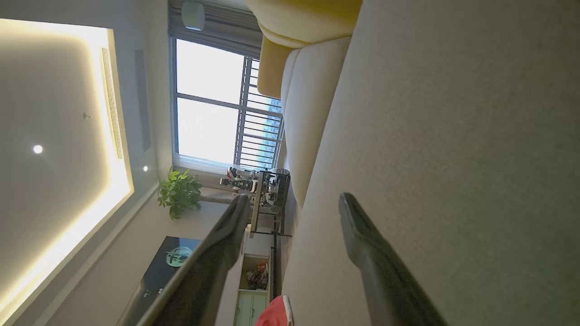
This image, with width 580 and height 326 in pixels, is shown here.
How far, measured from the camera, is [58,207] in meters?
2.18

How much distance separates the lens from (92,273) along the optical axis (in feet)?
7.57

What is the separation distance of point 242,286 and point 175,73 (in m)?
2.95

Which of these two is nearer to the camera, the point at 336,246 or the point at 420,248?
the point at 420,248

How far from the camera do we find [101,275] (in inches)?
90.90

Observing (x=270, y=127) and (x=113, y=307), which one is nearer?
(x=113, y=307)

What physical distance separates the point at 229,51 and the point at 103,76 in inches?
57.90

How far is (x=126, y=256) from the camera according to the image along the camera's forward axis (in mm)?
2537

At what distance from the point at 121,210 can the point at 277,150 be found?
2.33m

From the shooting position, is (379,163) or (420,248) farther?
(379,163)

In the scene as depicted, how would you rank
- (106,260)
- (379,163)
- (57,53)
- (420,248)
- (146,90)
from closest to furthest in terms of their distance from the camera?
1. (420,248)
2. (379,163)
3. (57,53)
4. (106,260)
5. (146,90)

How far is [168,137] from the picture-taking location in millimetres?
3486

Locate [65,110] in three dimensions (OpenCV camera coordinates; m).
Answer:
(-2.189, -0.489, 2.093)

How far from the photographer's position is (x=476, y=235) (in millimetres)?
119

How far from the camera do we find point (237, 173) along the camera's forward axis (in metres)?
2.94

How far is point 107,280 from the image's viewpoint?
2275mm

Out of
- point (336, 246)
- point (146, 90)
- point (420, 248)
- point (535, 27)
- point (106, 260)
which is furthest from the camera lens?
point (146, 90)

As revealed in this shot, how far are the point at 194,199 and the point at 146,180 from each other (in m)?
0.91

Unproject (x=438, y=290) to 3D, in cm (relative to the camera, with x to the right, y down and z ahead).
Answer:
(9.2, 8.0, 13.6)

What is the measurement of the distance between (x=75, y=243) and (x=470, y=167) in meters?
3.31

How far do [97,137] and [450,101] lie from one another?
3.34m

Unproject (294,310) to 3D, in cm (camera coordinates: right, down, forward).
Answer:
(1.0, 31.1, 46.2)

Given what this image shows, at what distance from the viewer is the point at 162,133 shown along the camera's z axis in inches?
136.19
